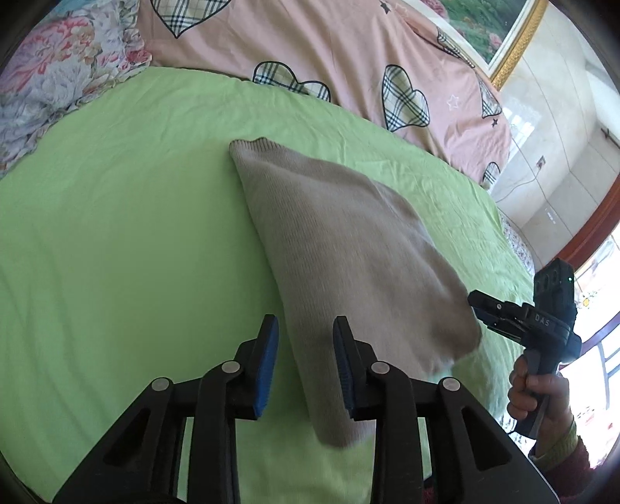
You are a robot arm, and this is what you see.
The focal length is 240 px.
Q1. Pick the farther one: the spot at pixel 162,191 or the spot at pixel 417,220.
[A] the spot at pixel 162,191
[B] the spot at pixel 417,220
A1. B

Q2. From the camera's point of view, is the spot at pixel 483,225 more than 40 cm away?
[A] Yes
[B] No
A2. A

Q3. Is the spot at pixel 296,142 or is the spot at pixel 486,309 the farther one from the camera?
[A] the spot at pixel 486,309
[B] the spot at pixel 296,142
A3. B

Q4. From this vantage point, how far off is the spot at pixel 161,177?
[A] 11 cm
[B] 16 cm
[C] 8 cm
[D] 22 cm
A4. D

Q5. What is the depth value of the spot at pixel 155,92?
[A] 20 cm
[B] 29 cm
A5. B

